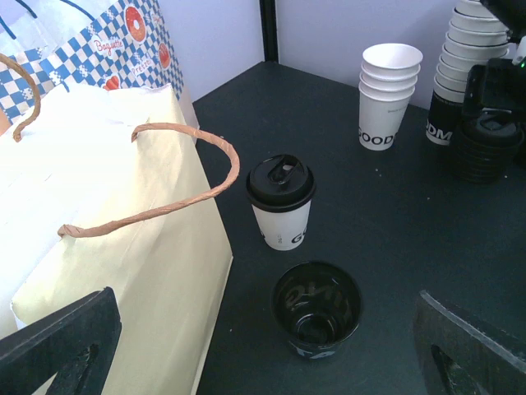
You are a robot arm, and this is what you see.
Cropping away the upper part of the picture bit by bit, which of the lidless black cup at (316, 299) or the black lid at (280, 184) is the last to remain? The lidless black cup.
If this photo were rotated 180 degrees, which would then sit nearer the top edge, the black lid at (280, 184) or the lidless black cup at (316, 299)? The lidless black cup.
